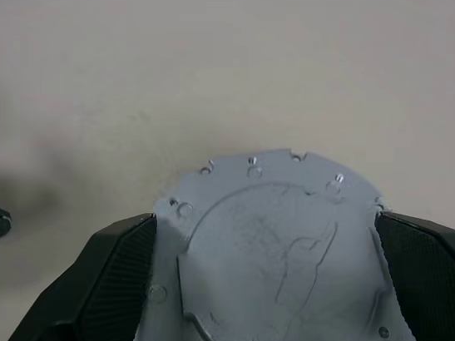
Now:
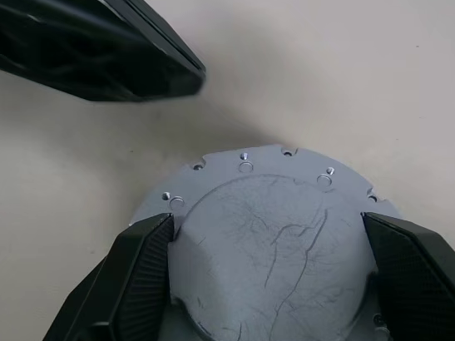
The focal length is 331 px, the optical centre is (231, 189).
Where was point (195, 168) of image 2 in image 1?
moved
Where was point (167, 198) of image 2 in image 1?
moved
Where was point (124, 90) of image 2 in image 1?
moved
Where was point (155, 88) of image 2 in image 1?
moved
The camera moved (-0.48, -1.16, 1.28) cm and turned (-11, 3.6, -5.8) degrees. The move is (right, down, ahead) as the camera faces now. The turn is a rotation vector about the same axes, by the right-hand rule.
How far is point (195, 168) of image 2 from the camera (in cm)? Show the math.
Same point in image 1: it moved, so can't triangulate
Depth ≈ 11.0 cm
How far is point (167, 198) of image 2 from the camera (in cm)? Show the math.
Same point in image 1: it moved, so can't triangulate
Depth ≈ 10.4 cm
